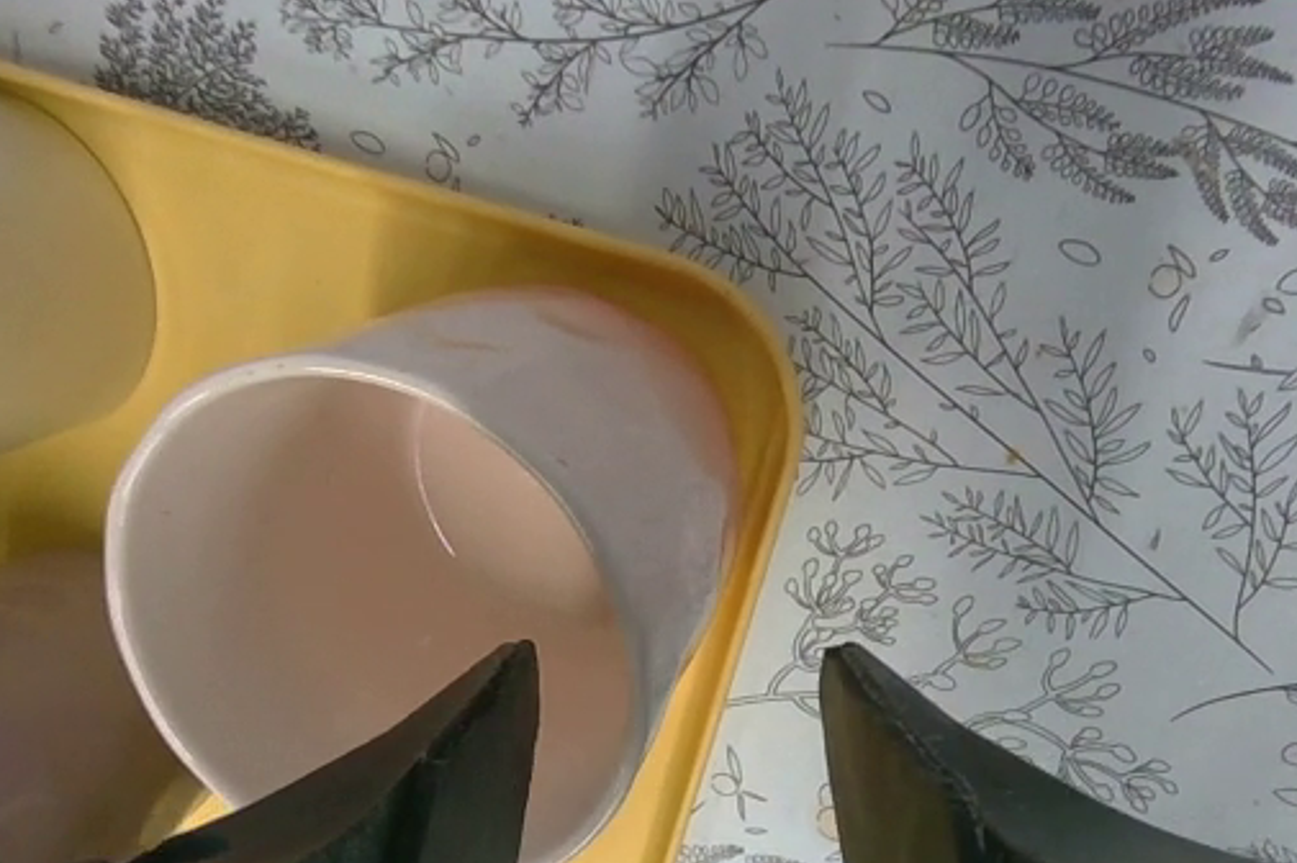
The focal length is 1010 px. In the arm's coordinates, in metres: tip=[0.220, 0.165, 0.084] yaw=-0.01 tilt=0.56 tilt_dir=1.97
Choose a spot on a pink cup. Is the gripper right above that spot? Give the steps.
Pink cup: pixel (371, 579)
Where the gripper would land: (680, 661)
Offset right in the picture: about -0.074 m
Offset up in the picture: about -0.009 m, ignoring height (the point only appears above the landing spot because of the viewpoint)
Picture right, in the arm's axes = (cos(yaw), sin(yaw)) = (cos(-0.01), sin(-0.01)) = (1.000, -0.010)
Picture up, in the arm's axes = (-sin(yaw), cos(yaw)) = (0.010, 1.000)
Move = offset right * picture right + offset up * picture up = -0.074 * (1.000, -0.010) + (-0.009) * (0.010, 1.000) = (-0.074, -0.008) m
Target = tip + move = (0.220, 0.165) + (-0.074, -0.008) = (0.146, 0.157) m
Distance to move = sqrt((-0.074)^2 + (-0.008)^2) = 0.074 m
Lined up (within 0.02 m)? 0.074 >= 0.02, so no
